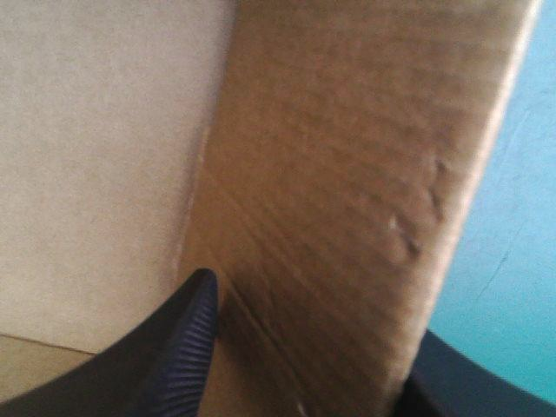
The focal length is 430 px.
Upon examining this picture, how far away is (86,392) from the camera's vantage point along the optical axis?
6.4 centimetres

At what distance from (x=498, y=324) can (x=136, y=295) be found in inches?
6.62

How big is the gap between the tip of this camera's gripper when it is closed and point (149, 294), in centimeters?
8.9

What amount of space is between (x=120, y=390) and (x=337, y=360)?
0.040 meters

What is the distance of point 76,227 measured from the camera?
18.1cm

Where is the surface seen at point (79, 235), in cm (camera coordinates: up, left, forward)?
(-2.0, 8.3, 18.2)

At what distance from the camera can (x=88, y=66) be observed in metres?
0.166

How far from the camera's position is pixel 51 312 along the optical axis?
0.619 feet

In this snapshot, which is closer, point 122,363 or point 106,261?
point 122,363

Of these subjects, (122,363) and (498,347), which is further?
(498,347)

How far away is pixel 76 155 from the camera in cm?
17.4

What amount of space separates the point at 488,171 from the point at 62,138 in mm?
179

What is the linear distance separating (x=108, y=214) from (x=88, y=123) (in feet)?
0.124

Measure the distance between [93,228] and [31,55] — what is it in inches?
2.79

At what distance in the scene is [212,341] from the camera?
0.107m

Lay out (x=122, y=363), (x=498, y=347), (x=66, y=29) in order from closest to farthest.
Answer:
1. (x=122, y=363)
2. (x=66, y=29)
3. (x=498, y=347)

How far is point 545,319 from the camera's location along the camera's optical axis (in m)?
0.206

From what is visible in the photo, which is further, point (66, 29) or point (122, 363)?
point (66, 29)

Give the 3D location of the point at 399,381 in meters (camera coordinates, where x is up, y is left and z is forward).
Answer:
(-0.032, -0.020, 0.072)

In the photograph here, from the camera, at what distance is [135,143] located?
0.174m

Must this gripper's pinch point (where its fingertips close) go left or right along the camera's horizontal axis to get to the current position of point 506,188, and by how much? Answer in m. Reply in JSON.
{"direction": "right", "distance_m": 0.099}

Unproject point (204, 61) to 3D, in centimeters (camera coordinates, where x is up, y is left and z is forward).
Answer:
(5.0, 2.8, 16.8)

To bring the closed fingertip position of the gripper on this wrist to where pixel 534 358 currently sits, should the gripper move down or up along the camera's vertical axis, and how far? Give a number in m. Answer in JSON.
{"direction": "down", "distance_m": 0.051}

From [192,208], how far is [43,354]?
0.093 m

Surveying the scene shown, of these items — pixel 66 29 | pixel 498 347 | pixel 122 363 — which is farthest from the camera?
pixel 498 347

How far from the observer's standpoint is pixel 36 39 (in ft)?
0.533

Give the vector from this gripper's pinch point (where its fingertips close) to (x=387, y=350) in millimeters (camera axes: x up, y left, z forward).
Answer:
(3, -18, -45)
